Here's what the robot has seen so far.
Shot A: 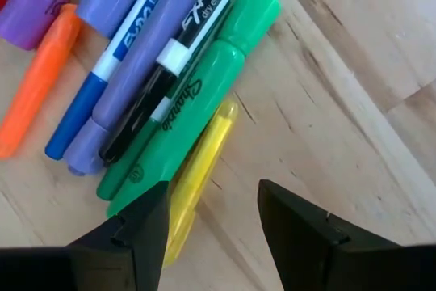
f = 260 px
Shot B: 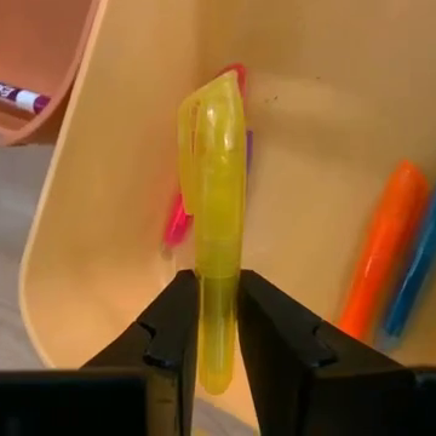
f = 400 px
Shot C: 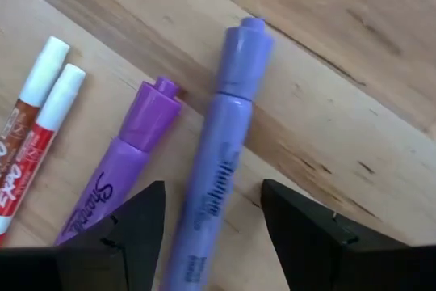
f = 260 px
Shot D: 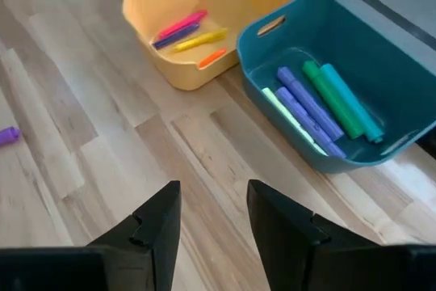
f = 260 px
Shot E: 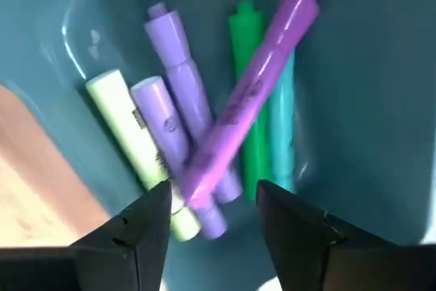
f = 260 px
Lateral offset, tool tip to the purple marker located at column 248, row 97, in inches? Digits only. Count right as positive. 0.8
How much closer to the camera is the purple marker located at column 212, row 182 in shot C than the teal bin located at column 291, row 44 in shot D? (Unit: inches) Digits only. 11.0
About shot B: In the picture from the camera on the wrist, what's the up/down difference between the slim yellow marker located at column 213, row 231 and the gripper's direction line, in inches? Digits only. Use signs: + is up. 0.8
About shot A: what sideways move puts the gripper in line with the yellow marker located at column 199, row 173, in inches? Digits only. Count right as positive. -0.3
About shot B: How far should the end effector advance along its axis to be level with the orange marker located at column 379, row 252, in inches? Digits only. 1.8
